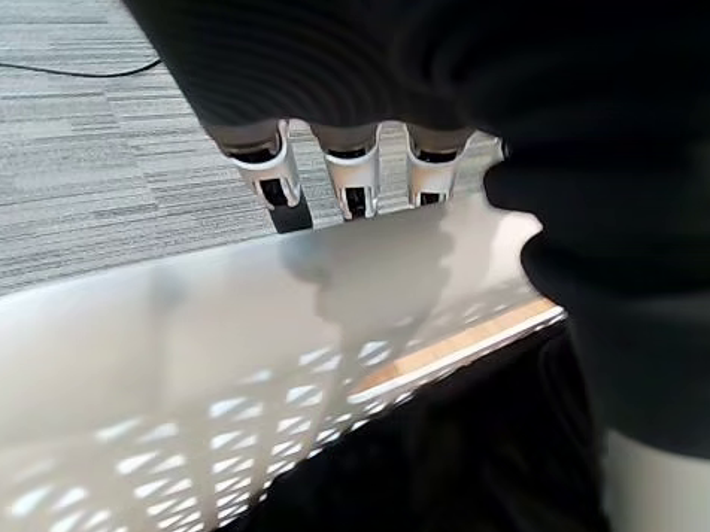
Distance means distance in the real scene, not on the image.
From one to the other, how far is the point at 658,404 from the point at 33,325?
8.0 centimetres

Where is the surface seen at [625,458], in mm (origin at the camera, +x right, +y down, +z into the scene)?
(43, 31, 68)

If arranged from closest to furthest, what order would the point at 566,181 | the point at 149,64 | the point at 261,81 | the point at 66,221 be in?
1. the point at 566,181
2. the point at 261,81
3. the point at 66,221
4. the point at 149,64

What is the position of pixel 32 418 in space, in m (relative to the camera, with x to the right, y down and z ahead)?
(-0.040, 0.019, 0.061)

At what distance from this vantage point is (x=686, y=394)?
0.055 m

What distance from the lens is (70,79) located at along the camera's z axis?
0.771 metres

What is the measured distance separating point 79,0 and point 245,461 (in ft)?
3.207

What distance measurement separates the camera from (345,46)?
68 mm

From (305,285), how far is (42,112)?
0.812m

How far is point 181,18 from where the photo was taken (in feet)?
0.231

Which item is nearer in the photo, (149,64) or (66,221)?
(66,221)

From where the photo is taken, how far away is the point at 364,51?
0.069 metres

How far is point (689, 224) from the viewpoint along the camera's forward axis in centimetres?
4.6

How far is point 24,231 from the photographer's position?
24.53 inches

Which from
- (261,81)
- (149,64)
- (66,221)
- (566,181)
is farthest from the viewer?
(149,64)

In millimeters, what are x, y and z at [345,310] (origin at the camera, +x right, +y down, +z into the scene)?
(-1, 7, 73)

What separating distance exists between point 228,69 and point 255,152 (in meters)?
0.055

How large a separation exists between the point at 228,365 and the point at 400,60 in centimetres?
4.8

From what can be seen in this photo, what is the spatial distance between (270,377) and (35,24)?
3.130 feet

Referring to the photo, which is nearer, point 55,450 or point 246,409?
point 55,450

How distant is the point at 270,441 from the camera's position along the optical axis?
114 millimetres

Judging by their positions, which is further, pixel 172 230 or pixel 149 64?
pixel 149 64

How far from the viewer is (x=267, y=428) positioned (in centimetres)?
10.2
